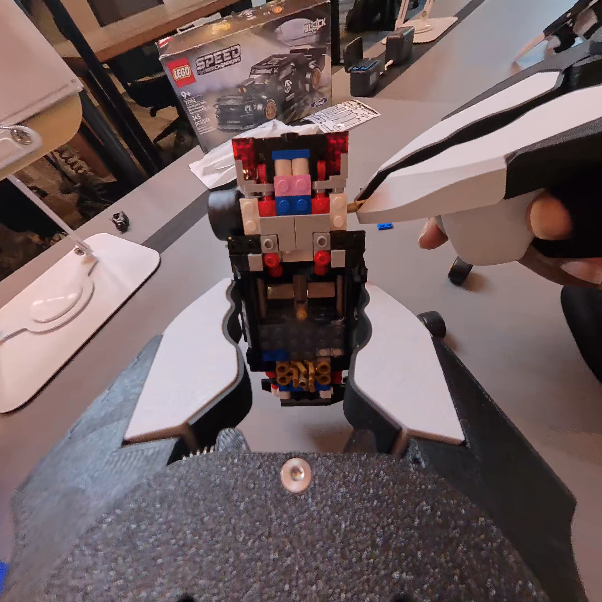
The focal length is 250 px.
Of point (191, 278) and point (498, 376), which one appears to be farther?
point (191, 278)

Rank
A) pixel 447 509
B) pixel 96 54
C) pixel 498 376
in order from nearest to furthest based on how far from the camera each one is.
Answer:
1. pixel 447 509
2. pixel 498 376
3. pixel 96 54

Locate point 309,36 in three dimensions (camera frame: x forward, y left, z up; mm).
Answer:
(394, -13, 412)

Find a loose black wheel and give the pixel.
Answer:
(433, 322)

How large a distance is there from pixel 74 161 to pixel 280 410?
332.2cm

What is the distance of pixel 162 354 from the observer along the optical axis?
0.080 meters

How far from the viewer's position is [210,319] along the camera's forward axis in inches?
3.74

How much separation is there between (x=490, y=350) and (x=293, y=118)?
1.678ft

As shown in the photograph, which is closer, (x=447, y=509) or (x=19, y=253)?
(x=447, y=509)

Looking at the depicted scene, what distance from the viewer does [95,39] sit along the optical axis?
129.8 cm

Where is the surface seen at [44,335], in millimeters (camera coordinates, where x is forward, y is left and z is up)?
(292, 297, -40)

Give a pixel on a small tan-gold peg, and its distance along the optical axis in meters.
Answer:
[353,206], 0.119 meters

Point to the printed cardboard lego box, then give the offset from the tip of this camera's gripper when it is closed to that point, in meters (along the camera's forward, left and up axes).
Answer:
(247, 84), offset (0.273, 0.087, 0.347)

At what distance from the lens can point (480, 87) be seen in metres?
0.544

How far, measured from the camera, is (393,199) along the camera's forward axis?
10.6 cm

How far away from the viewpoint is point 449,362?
79mm

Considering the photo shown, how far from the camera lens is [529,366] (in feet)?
0.630

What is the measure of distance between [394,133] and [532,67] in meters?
0.331

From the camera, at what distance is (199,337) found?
0.087 m

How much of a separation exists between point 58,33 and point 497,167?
3.308 m
